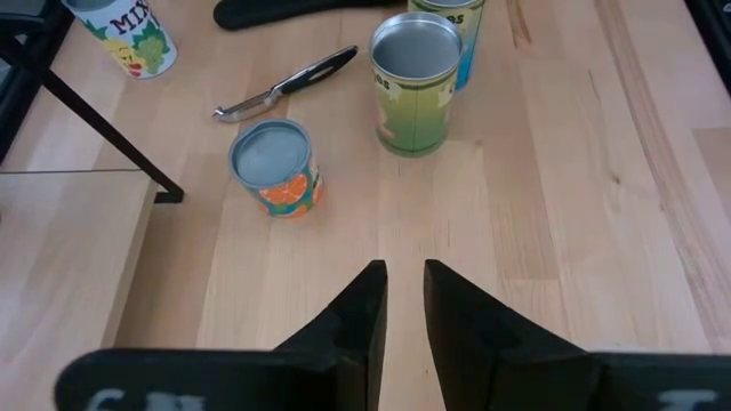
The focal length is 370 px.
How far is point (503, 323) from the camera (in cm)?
6.7
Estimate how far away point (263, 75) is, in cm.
39.5
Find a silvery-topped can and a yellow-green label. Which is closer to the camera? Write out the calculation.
Silvery-topped can: at (120, 22), depth ≈ 34.6 cm
Yellow-green label: at (412, 120), depth ≈ 29.2 cm
Depths: 29.2 < 34.6
Closer: yellow-green label
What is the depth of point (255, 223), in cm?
32.3
